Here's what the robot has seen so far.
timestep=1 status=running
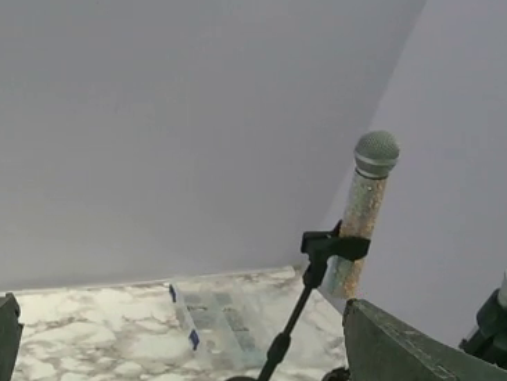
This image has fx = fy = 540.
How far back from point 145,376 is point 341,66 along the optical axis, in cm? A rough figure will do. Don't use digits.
twenty-one centimetres
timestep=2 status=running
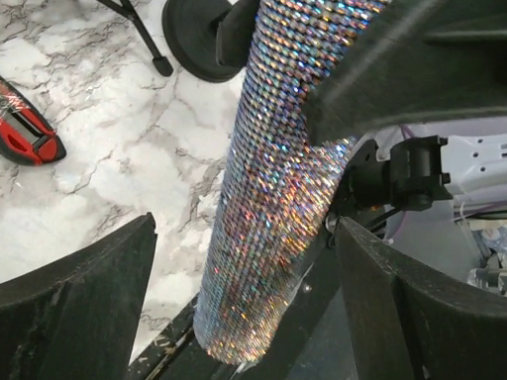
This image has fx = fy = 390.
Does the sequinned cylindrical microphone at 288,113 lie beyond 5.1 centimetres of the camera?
yes
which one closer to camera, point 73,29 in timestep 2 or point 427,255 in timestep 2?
point 73,29 in timestep 2
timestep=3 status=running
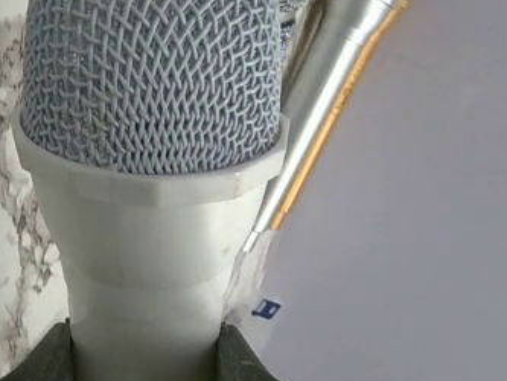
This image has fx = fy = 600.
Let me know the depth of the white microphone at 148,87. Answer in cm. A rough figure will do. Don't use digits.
nine centimetres
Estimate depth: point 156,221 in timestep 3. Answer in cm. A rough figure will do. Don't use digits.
nine centimetres
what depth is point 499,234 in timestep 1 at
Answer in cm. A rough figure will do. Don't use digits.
ninety-two centimetres
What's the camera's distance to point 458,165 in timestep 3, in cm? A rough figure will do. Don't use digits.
fifty-five centimetres
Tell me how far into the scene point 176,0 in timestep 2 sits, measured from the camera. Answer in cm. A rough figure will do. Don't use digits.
forty-one centimetres
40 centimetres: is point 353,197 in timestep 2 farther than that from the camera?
yes
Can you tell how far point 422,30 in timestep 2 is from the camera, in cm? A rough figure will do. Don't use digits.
nine centimetres
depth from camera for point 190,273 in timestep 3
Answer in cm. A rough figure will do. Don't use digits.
eleven centimetres
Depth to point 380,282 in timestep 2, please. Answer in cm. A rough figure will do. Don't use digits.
nine centimetres
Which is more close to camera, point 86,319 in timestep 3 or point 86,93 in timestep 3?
point 86,93 in timestep 3
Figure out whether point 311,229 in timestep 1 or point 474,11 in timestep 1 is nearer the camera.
point 474,11 in timestep 1
